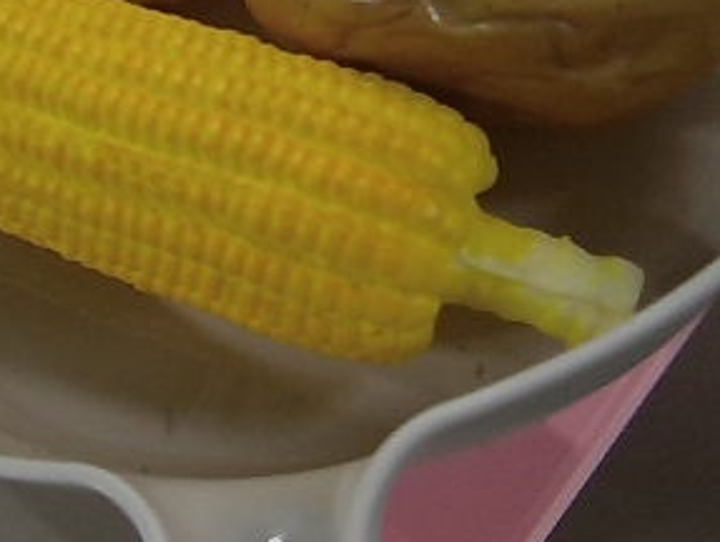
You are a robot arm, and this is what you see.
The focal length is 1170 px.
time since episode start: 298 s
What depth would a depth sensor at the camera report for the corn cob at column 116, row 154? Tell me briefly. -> About 164 millimeters.
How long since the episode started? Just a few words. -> 298 s
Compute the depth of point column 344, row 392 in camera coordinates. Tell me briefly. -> I'd estimate 195 millimeters.
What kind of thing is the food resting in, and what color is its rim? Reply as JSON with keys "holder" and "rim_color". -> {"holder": "shallow container", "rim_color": "white"}
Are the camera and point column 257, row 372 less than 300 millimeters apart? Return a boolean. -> True
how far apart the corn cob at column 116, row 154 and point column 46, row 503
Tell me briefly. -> ~362 millimeters
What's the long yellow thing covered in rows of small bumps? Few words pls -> an ear of corn
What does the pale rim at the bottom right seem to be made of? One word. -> plastic
